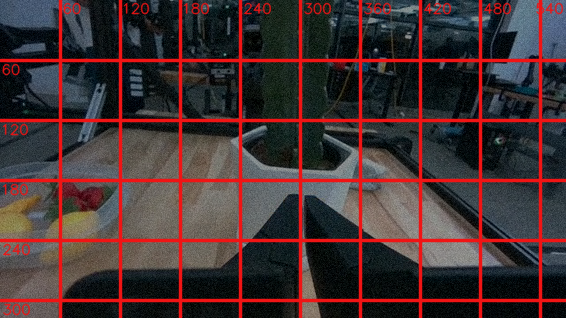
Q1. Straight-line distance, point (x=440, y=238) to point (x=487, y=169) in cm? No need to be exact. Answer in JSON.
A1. {"result_cm": 333}

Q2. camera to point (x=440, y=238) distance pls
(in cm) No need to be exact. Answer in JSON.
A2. {"result_cm": 43}

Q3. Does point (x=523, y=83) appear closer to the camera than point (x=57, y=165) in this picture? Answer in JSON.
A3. {"result": false}

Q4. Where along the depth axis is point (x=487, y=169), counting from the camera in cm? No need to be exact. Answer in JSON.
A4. {"result_cm": 310}

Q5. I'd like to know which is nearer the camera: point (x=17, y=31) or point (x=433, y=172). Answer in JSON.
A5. {"result": "point (x=17, y=31)"}

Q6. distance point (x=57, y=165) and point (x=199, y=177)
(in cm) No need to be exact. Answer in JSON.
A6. {"result_cm": 21}

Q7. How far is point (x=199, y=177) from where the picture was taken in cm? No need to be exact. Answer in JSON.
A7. {"result_cm": 53}

